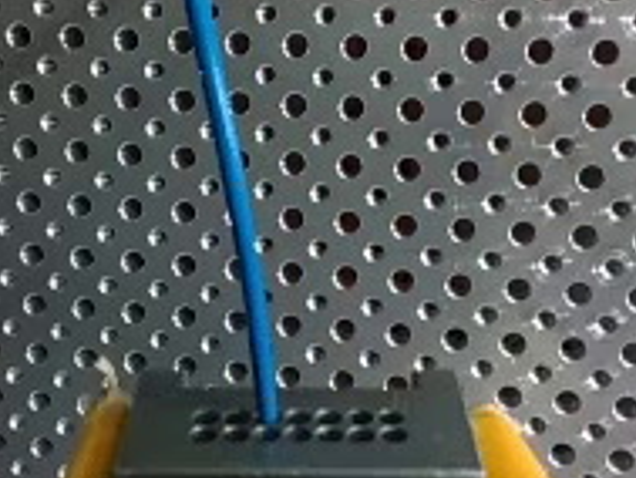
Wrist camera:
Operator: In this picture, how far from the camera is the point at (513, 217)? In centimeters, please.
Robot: Maybe 34.7 cm.
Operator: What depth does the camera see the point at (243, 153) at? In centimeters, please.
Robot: The camera is 35.8 cm from the point at (243, 153).
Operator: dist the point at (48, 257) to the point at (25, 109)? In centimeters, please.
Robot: Best guess: 5.5 cm.
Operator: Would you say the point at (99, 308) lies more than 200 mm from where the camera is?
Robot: Yes.
